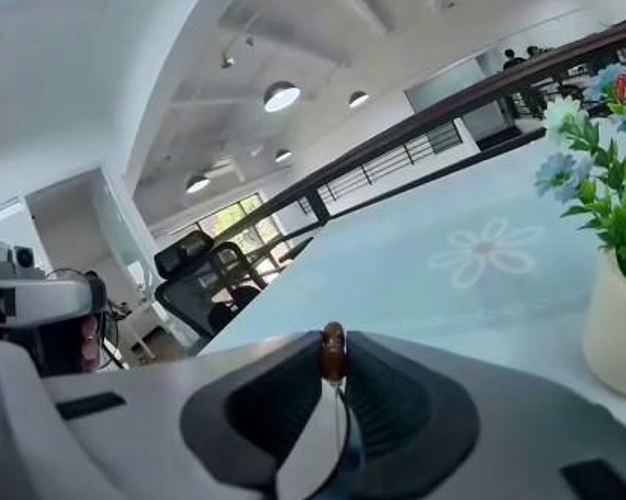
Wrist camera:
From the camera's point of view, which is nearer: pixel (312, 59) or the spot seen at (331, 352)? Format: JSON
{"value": "spot seen at (331, 352)"}
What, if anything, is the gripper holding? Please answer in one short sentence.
The gripper is holding a thin object with a glossy brown end and a shiny, metallic-looking part.
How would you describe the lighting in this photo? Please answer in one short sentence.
The scene is lit by daylight from the windows and by hanging ceiling lamps.
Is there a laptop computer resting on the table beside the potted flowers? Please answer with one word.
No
